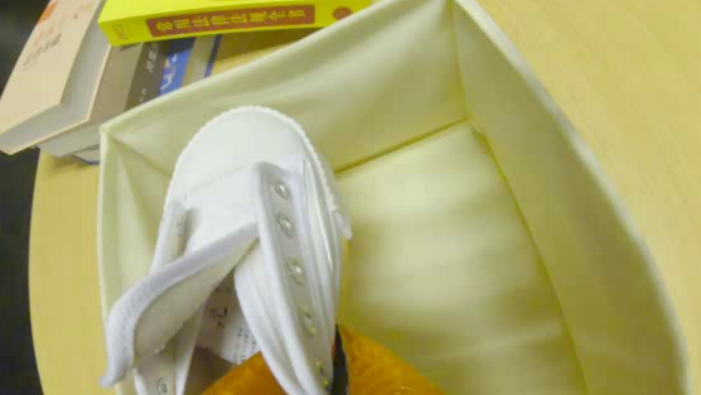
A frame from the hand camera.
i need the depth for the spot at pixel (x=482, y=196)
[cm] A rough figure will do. Measured from the camera, the spot at pixel (x=482, y=196) is 28 centimeters away.
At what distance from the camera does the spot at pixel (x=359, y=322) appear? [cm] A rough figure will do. The spot at pixel (x=359, y=322) has a depth from the camera of 28 centimeters.
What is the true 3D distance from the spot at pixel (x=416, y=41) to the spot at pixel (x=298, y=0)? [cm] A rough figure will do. Measured in 3D, the distance from the spot at pixel (x=416, y=41) to the spot at pixel (x=298, y=0) is 20 centimeters.
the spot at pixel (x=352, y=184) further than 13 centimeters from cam Yes.
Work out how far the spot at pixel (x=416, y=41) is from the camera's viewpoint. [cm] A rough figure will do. Seen from the camera, the spot at pixel (x=416, y=41) lies at a depth of 17 centimeters.
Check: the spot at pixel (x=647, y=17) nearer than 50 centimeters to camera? Yes.
